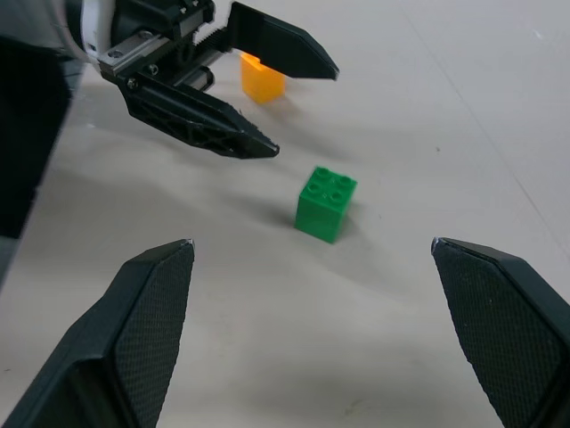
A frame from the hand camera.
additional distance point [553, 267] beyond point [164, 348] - 0.160 m
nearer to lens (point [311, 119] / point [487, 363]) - point [487, 363]
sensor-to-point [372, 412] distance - 0.161 m
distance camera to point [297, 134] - 0.303 m
